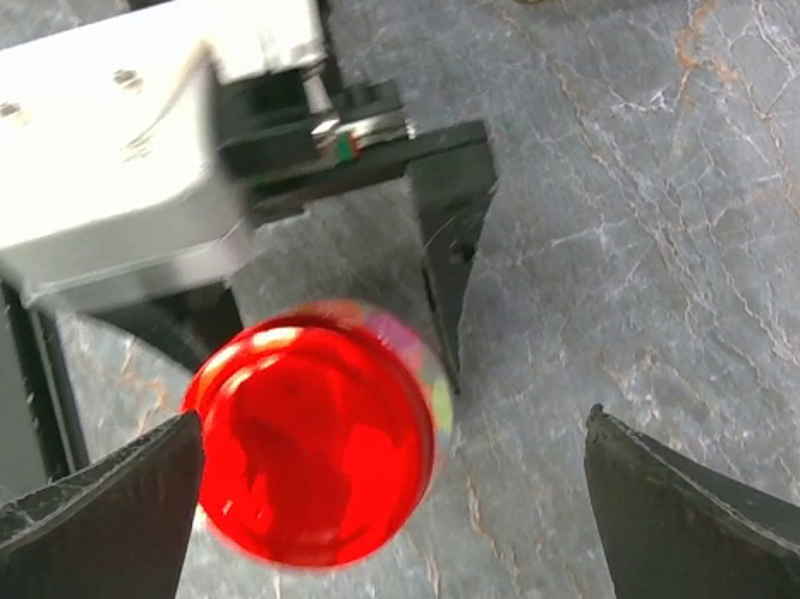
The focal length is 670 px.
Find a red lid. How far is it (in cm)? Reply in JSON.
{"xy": [311, 412], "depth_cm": 16.1}
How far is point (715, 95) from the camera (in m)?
0.28
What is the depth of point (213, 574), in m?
0.30
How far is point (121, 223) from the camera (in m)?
0.11
